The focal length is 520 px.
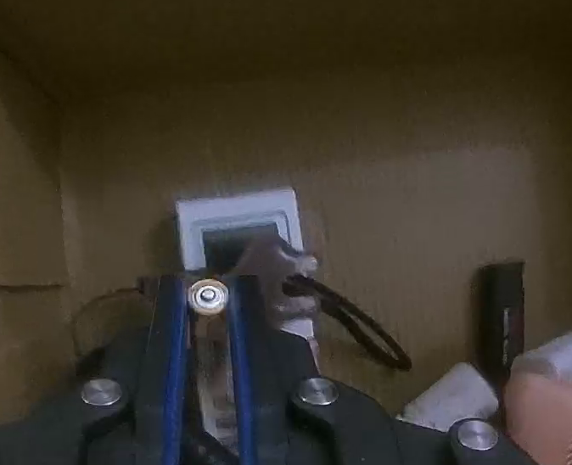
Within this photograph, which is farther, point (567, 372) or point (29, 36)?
point (567, 372)

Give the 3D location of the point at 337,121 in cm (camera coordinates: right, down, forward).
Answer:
(2.2, -4.5, 21.4)

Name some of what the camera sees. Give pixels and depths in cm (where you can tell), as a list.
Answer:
- black cord (348, 322)
- white bottle (451, 394): 18.9 cm
- battery (210, 301): 11.7 cm
- white flat packet (241, 233): 18.7 cm
- big open cardboard box (296, 101): 21.2 cm
- black stick (503, 322): 20.5 cm

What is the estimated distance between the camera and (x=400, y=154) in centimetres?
21.6

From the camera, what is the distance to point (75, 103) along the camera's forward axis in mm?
202

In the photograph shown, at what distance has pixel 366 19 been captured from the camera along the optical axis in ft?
0.560

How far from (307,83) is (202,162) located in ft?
0.181

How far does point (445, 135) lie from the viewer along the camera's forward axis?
0.718 feet

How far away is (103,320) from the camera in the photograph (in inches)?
7.76

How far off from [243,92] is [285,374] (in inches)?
5.73

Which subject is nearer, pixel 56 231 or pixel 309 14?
pixel 309 14

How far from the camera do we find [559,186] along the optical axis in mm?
224

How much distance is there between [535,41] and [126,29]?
0.178m

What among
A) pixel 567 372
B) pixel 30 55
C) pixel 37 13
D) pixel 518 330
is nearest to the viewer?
pixel 37 13

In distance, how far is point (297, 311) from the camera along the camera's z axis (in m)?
0.182

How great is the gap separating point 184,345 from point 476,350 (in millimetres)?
151

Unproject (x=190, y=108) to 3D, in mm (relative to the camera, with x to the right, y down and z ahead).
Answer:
(-39, -51, 207)

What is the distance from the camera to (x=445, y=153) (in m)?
0.218
